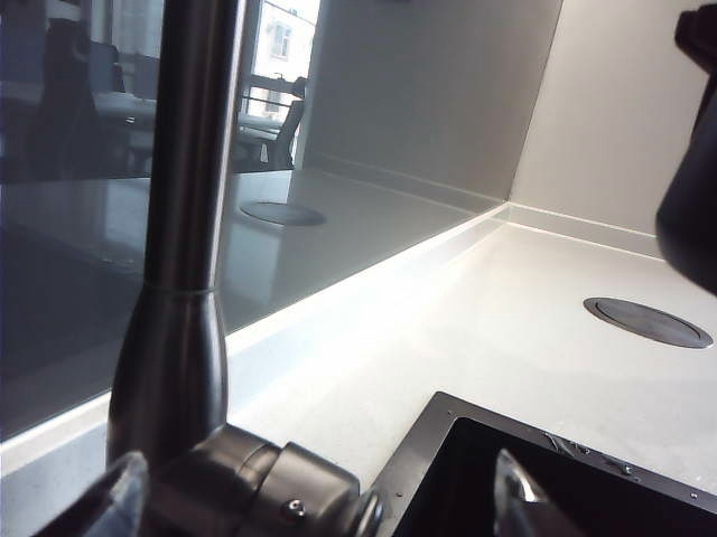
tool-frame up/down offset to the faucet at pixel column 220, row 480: 6.1 cm down.
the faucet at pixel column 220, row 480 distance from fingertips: 8.7 cm.
